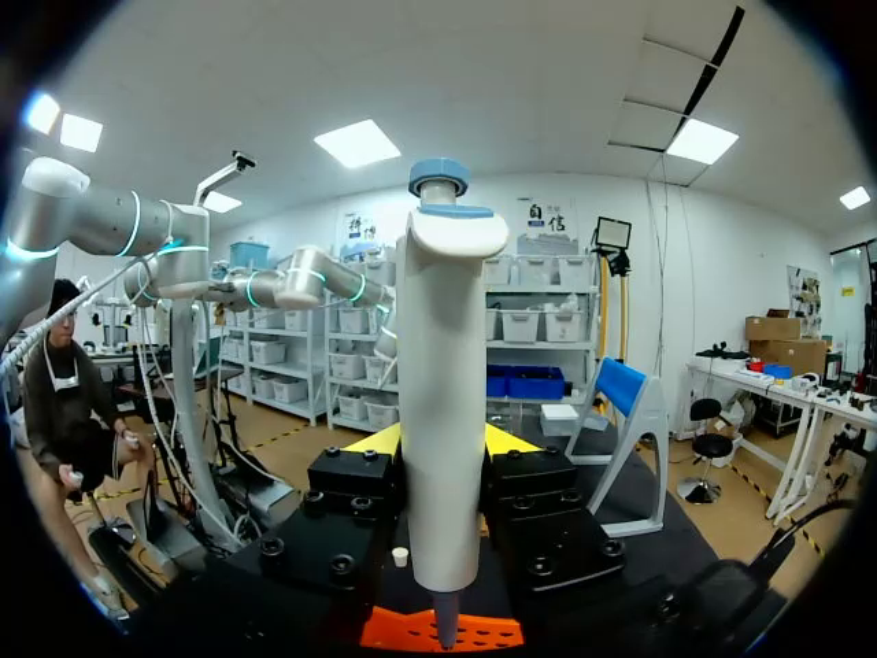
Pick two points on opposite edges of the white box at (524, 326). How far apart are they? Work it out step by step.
True size ≈ 25.1 cm
Endpoints: (503, 326), (537, 326)
Size in the image = 537 − 503 = 34 px
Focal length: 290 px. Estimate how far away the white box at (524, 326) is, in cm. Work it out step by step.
Distance = focal length × true size ÷ size in the image = 290 × 25.1 ÷ 34 = 214.1 cm
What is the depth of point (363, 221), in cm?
309.8
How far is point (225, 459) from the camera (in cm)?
136.1
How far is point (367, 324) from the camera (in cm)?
258.1
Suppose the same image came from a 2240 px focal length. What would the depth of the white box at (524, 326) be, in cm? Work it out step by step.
Distance = focal length × true size ÷ size in the image = 2240 × 25.1 ÷ 34 = 1653.6 cm
